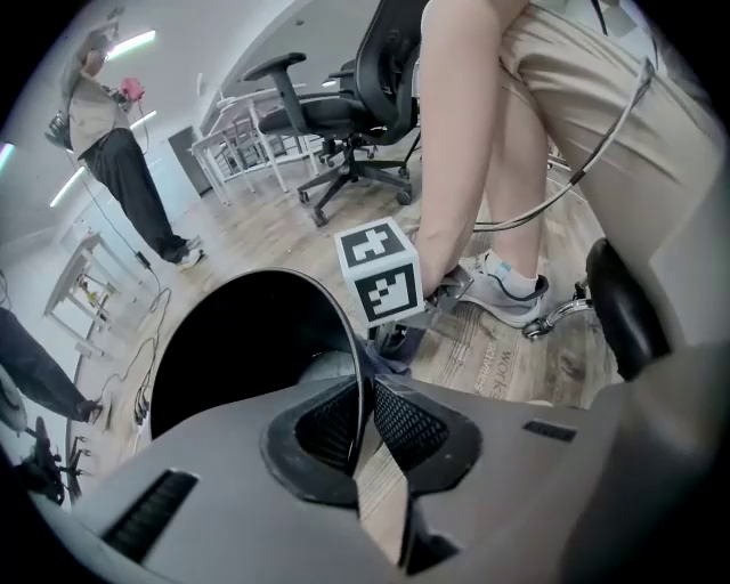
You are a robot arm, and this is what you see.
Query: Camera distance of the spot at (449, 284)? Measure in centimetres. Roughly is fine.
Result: From where the picture was taken, the spot at (449, 284) is about 21cm away.
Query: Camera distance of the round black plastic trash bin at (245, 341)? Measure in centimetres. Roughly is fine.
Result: From where the picture was taken, the round black plastic trash bin at (245, 341) is about 18cm away.
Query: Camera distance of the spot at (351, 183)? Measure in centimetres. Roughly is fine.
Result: From where the picture was taken, the spot at (351, 183) is about 101cm away.
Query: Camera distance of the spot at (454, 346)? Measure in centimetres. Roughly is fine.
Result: From where the picture was taken, the spot at (454, 346) is about 32cm away.
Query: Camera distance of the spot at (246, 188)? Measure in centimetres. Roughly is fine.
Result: From where the picture was taken, the spot at (246, 188) is about 187cm away.
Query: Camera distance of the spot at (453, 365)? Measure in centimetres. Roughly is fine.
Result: From where the picture was taken, the spot at (453, 365) is about 30cm away.
